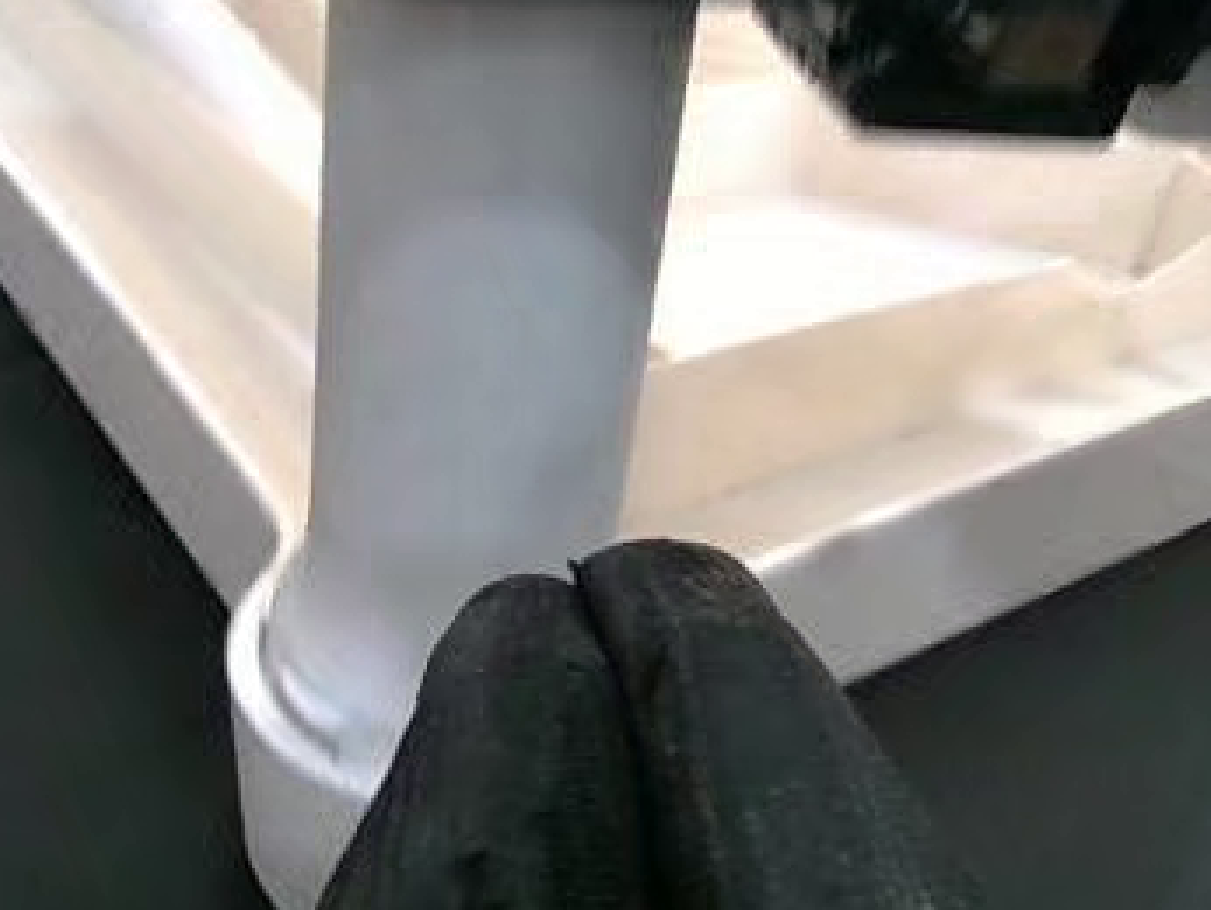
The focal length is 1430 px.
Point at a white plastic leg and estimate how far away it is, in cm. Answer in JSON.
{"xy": [502, 124], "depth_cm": 11.2}
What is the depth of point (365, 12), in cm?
11.1
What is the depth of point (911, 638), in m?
0.220
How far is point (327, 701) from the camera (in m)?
0.151
